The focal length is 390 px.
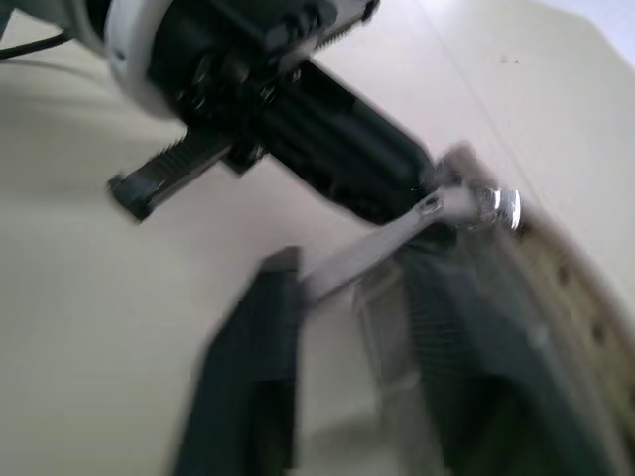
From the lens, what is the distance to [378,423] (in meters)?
0.171

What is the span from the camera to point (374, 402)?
17.6 centimetres

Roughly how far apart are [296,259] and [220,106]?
62mm

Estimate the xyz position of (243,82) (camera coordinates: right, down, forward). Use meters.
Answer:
(-0.020, -0.045, 0.114)

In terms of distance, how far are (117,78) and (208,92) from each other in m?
0.029

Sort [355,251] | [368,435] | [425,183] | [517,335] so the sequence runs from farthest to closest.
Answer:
[368,435] → [425,183] → [355,251] → [517,335]

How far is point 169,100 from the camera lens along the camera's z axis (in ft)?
0.398

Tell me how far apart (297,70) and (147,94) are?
48 millimetres

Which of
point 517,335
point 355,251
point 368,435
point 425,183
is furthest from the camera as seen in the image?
point 368,435

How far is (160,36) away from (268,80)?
3.2 centimetres

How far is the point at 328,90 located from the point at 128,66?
6.1 centimetres

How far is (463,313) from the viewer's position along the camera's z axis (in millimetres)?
68

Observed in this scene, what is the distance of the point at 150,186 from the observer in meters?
0.107

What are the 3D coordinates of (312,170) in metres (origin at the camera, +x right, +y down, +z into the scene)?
(0.000, -0.022, 0.130)

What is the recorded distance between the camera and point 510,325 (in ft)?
0.218

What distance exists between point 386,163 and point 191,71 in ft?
0.205

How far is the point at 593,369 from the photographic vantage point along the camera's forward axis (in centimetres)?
12.8

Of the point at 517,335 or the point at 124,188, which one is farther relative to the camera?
the point at 124,188

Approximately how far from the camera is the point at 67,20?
5.21 inches

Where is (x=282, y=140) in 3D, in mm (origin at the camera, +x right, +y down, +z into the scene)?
(-10, -32, 128)

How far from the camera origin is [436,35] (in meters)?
0.428

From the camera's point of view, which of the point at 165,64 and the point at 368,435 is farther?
the point at 368,435

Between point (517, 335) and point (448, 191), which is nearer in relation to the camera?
point (517, 335)
